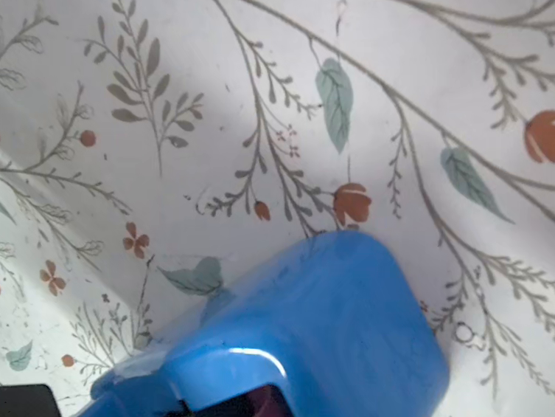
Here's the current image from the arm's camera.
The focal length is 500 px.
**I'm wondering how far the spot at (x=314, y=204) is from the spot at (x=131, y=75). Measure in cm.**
approx. 7.6 cm

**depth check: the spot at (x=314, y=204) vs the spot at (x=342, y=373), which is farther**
the spot at (x=314, y=204)

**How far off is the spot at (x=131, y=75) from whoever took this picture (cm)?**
approx. 17.2 cm

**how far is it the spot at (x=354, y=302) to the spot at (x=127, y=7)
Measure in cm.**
approx. 11.6 cm

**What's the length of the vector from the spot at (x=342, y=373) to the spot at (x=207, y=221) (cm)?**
approx. 8.0 cm

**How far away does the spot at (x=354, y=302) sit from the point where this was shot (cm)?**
approx. 11.9 cm

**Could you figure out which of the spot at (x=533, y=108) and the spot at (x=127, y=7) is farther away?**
the spot at (x=127, y=7)

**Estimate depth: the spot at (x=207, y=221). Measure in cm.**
approx. 17.0 cm

